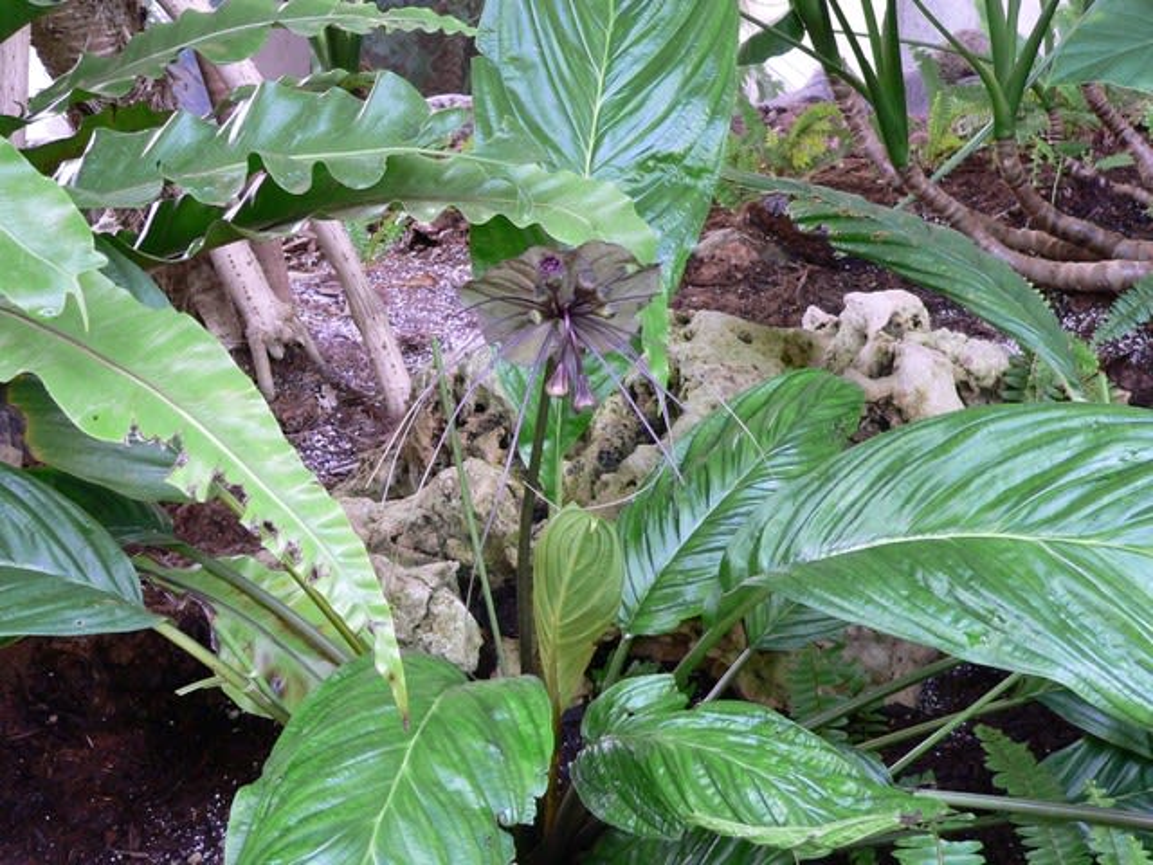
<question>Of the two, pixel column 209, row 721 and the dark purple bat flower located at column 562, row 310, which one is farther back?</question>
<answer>pixel column 209, row 721</answer>
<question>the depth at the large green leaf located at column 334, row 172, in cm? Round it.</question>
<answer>153</answer>
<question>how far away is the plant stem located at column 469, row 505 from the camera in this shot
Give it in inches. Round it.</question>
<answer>72</answer>
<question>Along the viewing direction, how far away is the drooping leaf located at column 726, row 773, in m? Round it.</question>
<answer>1.46</answer>
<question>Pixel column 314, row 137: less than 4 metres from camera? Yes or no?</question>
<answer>yes</answer>
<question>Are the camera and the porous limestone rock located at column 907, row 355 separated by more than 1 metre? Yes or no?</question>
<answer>yes</answer>
